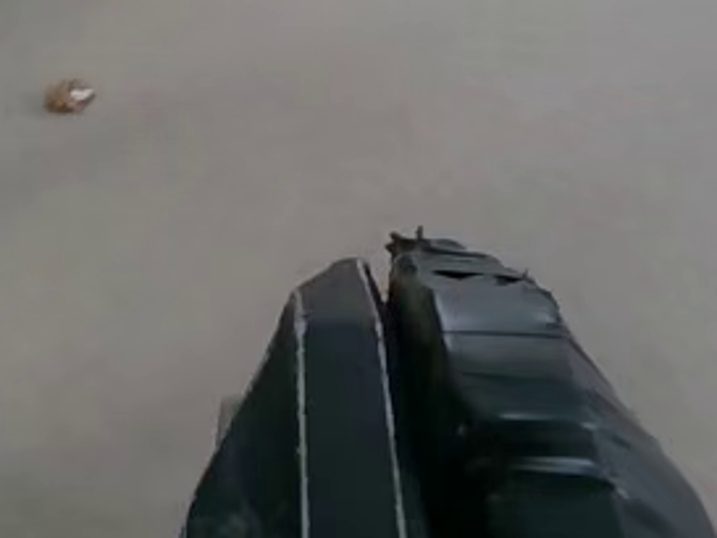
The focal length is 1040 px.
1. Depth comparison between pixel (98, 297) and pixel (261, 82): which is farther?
pixel (261, 82)
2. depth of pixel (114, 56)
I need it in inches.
7.8 inches
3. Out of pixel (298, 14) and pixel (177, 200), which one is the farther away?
pixel (298, 14)
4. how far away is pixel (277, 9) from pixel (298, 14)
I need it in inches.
0.2 inches
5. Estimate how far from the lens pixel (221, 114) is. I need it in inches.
7.4 inches
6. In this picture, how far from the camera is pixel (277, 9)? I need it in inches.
8.2 inches
